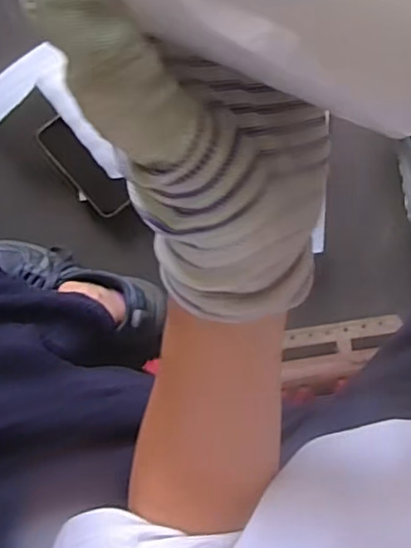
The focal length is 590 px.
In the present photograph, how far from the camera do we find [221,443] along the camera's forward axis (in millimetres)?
267

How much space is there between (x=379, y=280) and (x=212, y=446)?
1.933 feet

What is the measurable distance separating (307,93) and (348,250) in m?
0.663

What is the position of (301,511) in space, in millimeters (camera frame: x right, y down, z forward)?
(44, 106, 278)

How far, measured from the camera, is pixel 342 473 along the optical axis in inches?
11.58

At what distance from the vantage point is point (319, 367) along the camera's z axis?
57.0 cm

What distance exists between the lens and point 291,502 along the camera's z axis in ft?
0.937

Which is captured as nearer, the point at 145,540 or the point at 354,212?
the point at 145,540

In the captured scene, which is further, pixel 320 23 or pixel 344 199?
pixel 344 199

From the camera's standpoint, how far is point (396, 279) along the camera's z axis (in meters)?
0.798

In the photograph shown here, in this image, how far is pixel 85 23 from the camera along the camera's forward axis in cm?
12.2

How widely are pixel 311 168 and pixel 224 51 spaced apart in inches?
2.24

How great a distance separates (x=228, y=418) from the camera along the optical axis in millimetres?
259

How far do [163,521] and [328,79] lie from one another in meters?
0.229

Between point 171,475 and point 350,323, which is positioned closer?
point 171,475

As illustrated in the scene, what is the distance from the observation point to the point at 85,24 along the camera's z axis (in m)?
0.122

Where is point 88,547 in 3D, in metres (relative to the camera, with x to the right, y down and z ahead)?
(-0.051, 0.123, 0.292)

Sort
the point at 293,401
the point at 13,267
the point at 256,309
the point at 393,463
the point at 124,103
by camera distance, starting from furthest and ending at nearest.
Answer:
1. the point at 13,267
2. the point at 293,401
3. the point at 393,463
4. the point at 256,309
5. the point at 124,103

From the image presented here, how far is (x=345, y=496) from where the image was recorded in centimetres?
27.9

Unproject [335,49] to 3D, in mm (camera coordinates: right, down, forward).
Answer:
(33, -58, 146)

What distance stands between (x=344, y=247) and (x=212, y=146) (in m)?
0.668

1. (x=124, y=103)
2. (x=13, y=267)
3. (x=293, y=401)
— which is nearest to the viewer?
(x=124, y=103)
